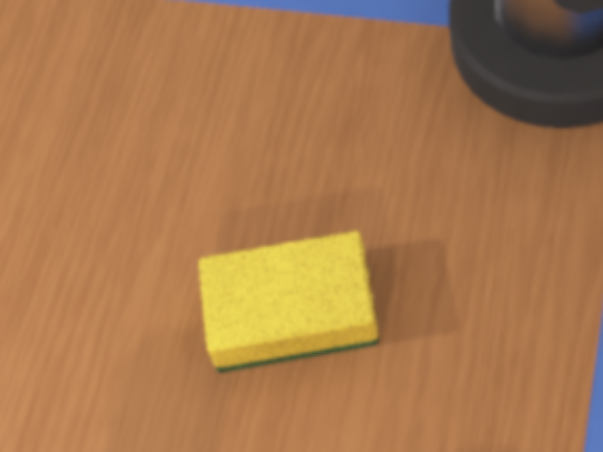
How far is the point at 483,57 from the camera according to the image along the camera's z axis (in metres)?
0.988

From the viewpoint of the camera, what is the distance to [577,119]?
982mm

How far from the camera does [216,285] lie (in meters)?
0.936

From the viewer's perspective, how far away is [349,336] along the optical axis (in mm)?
922

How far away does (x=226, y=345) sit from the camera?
0.916 m

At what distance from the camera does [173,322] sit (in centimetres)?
96.3

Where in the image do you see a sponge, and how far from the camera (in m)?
(286, 301), 0.924 m
